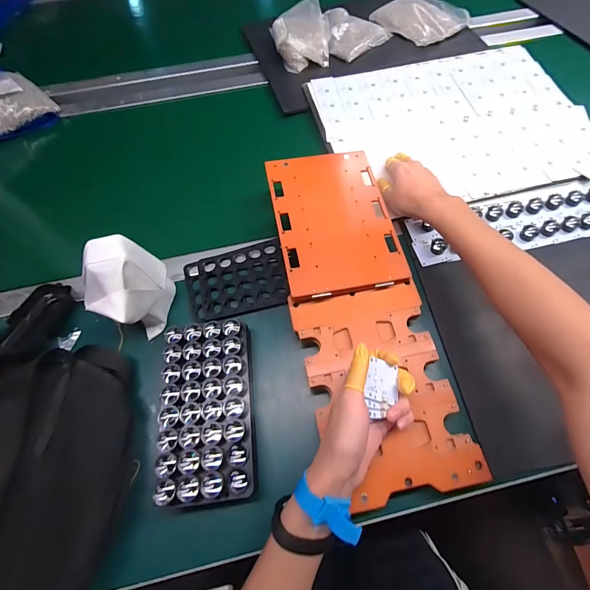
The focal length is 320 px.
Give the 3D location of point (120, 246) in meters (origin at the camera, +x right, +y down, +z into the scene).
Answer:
(-0.200, -0.057, 0.382)

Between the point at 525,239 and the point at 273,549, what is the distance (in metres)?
0.51

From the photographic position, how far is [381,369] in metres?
0.34

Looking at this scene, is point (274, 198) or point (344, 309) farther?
point (274, 198)

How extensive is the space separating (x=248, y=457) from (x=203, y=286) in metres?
0.24

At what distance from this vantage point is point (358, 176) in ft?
1.59

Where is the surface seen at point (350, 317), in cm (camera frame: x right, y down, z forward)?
(7.2, 2.9, 41.4)

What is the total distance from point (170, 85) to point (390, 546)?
0.95 metres

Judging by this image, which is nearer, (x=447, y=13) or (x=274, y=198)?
(x=274, y=198)

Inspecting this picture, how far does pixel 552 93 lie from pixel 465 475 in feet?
2.35

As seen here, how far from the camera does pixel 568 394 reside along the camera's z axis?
0.28 meters

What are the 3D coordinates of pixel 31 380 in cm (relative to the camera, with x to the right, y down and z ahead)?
(-30.4, 9.8, 39.1)

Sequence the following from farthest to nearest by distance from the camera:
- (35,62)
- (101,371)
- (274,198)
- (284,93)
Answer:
(35,62), (284,93), (274,198), (101,371)

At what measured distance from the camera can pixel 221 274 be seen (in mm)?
484

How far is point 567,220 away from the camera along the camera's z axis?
1.539ft

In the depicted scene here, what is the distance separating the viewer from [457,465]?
336 mm

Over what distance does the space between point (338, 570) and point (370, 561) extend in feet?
0.16

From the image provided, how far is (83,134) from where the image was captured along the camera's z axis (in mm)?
713

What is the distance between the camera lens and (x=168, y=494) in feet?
1.07

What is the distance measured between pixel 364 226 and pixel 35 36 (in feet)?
3.46

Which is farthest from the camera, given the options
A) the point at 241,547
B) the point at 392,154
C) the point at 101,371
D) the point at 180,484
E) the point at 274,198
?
the point at 392,154

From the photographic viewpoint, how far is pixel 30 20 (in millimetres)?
852

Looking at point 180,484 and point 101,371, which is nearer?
point 180,484
